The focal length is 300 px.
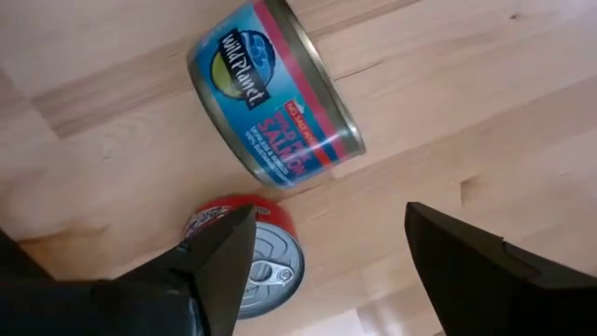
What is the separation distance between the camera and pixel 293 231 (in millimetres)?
209

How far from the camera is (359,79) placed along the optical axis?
19.3 centimetres

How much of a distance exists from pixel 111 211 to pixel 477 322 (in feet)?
0.70

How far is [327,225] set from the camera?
0.24 metres

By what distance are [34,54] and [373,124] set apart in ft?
0.66

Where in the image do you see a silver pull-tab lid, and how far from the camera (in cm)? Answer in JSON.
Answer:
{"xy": [272, 247], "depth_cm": 19.8}

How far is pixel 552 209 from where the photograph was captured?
0.917 feet

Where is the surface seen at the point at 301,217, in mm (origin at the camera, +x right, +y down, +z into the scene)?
(4, 36, 229)

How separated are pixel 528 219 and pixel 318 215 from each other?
0.20m

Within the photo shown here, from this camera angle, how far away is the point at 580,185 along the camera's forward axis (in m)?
0.27

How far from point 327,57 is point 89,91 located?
0.14m

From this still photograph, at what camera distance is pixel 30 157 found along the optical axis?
0.18 m

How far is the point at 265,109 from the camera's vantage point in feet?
0.36

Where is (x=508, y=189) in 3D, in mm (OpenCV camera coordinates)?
(183, 18, 258)

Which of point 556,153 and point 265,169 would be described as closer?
point 265,169

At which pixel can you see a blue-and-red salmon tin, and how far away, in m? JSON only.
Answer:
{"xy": [275, 98], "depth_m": 0.107}

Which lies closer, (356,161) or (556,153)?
(356,161)

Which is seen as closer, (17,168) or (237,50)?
(237,50)

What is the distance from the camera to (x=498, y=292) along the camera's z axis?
0.06 m
